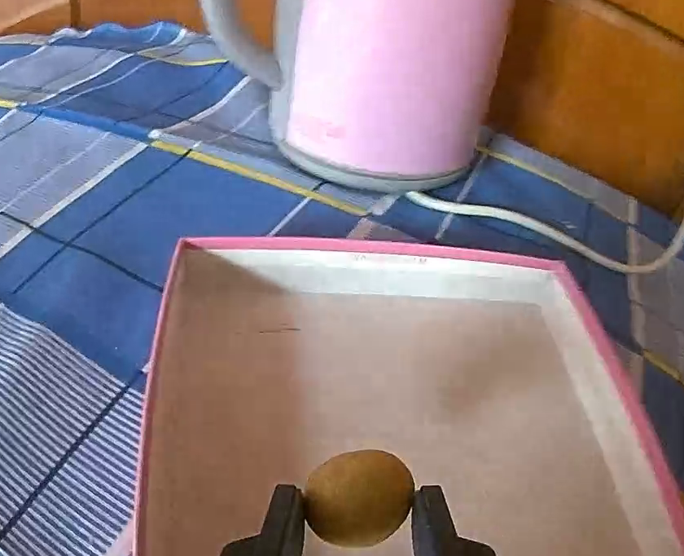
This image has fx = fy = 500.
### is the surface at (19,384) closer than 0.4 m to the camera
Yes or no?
yes

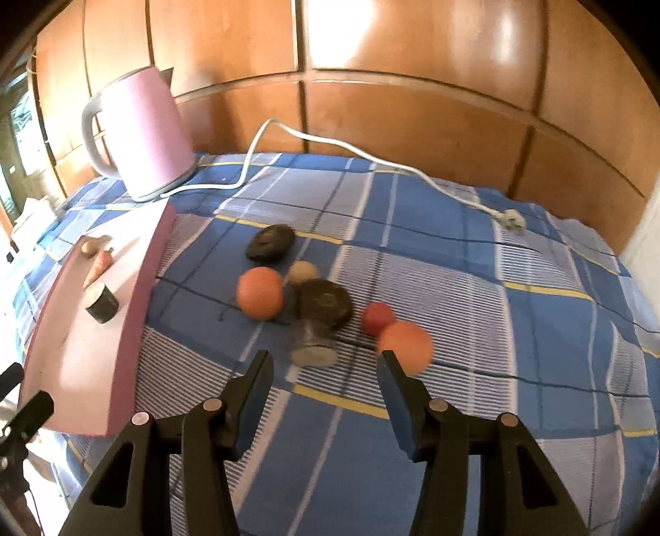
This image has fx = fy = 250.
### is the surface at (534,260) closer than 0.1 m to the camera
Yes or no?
no

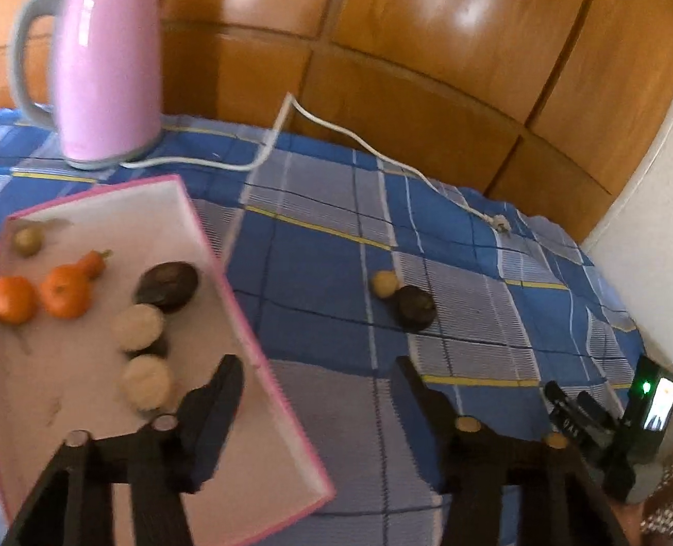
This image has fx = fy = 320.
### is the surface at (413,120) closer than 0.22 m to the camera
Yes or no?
no

